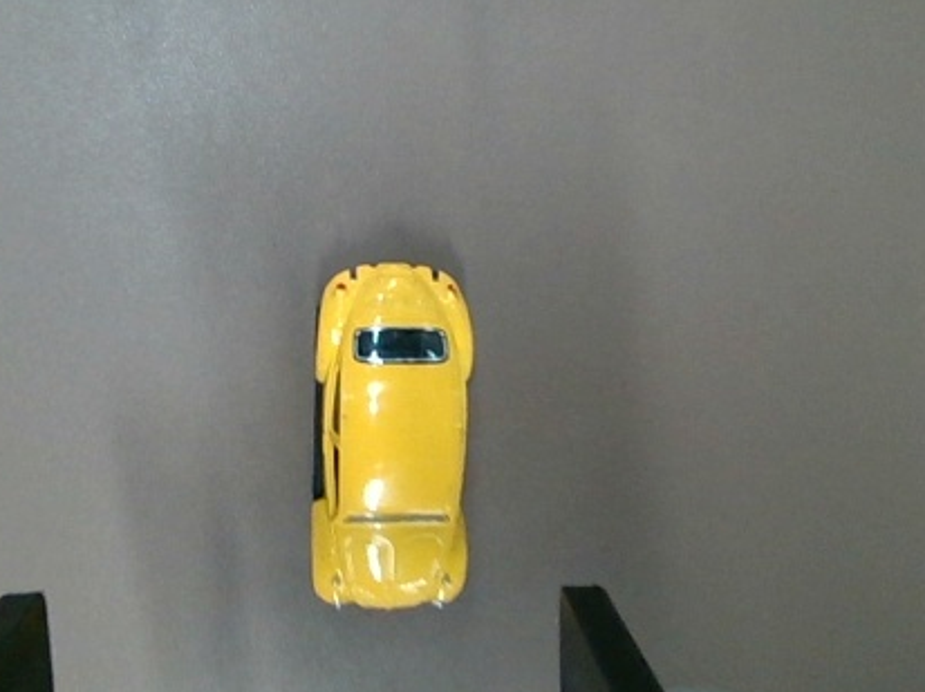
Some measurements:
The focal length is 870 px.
Is the gripper's aim off the yellow beetle car located at (x=393, y=321) by no more than 19 millimeters?
a. Yes b. No
Answer: b
How much farther forward along the tool axis is the yellow beetle car located at (x=393, y=321) than the fingertips?
a. 56 millimeters b. 18 millimeters c. 32 millimeters d. 99 millimeters
Answer: d
